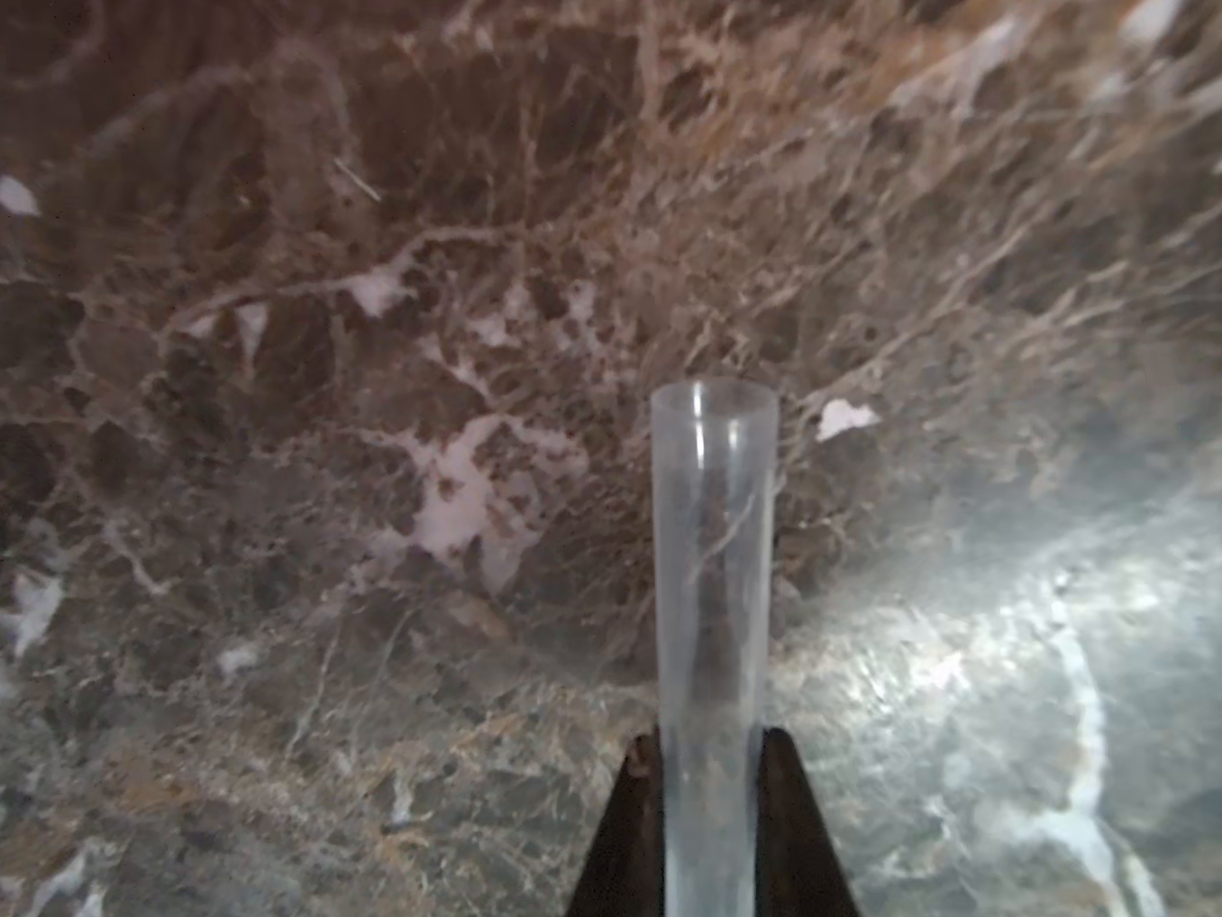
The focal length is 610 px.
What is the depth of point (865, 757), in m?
0.107
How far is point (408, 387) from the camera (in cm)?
10.0
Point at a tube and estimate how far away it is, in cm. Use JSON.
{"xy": [715, 419], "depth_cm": 9.3}
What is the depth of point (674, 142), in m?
0.088
